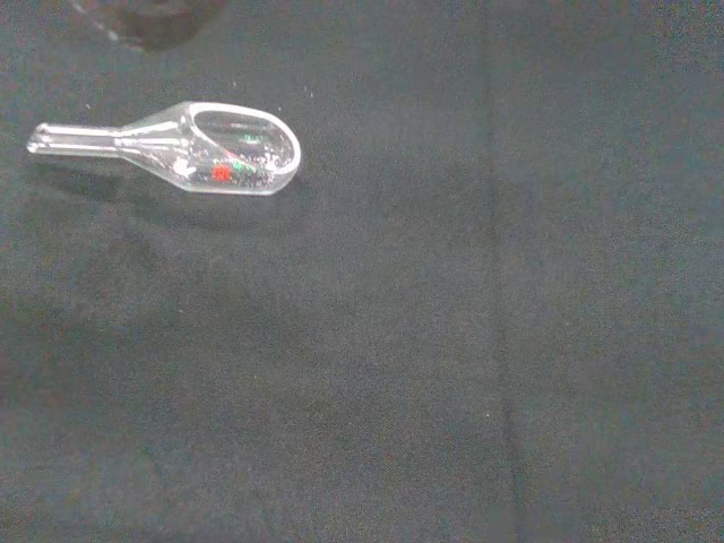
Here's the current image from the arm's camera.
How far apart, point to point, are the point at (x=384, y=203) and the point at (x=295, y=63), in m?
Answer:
Roughly 0.094m
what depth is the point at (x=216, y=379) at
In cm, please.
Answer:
Roughly 25.1cm
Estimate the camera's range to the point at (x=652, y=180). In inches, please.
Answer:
Roughly 13.8in
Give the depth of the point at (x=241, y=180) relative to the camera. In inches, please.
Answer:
Roughly 11.6in
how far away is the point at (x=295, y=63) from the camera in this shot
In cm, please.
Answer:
Roughly 34.8cm
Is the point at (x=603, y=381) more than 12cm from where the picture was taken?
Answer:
Yep
